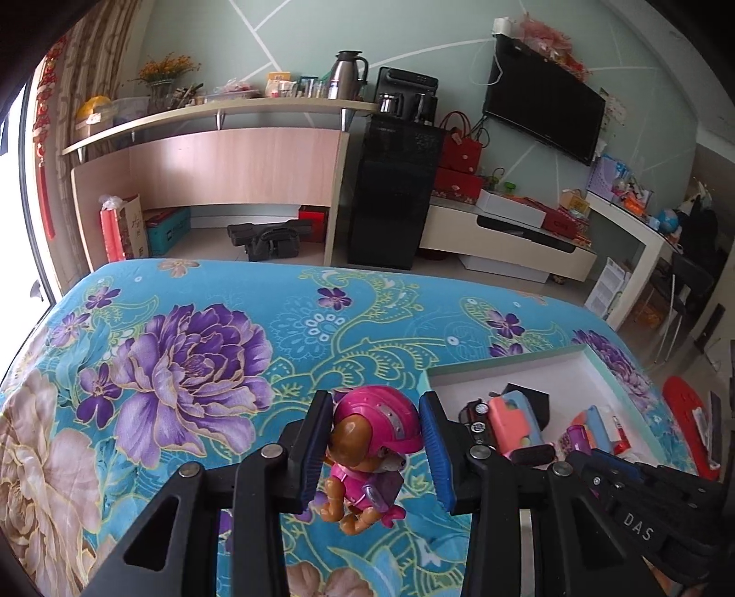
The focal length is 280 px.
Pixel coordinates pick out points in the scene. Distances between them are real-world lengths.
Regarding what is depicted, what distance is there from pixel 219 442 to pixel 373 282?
0.949 ft

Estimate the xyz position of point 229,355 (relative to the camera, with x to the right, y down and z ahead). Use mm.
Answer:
(-150, 33, 268)

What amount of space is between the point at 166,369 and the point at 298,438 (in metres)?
0.237

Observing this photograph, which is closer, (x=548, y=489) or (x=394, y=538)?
(x=548, y=489)

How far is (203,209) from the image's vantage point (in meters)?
1.367

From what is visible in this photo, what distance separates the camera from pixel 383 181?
110.2cm

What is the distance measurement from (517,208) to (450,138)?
0.521 metres

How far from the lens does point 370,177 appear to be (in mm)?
1088

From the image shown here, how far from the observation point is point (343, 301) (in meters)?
0.357

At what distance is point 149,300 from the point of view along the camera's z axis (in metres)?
0.298

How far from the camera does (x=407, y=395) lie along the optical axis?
274mm

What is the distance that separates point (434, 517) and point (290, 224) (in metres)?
1.315

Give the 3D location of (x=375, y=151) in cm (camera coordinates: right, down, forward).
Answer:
(1.1, -71.2, 101.1)

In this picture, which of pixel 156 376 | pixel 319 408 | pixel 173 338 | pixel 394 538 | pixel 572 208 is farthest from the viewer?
pixel 572 208

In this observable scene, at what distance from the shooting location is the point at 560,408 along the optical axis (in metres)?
0.275

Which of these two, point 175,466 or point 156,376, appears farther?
point 156,376

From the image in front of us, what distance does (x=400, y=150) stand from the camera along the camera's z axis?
101.1 centimetres
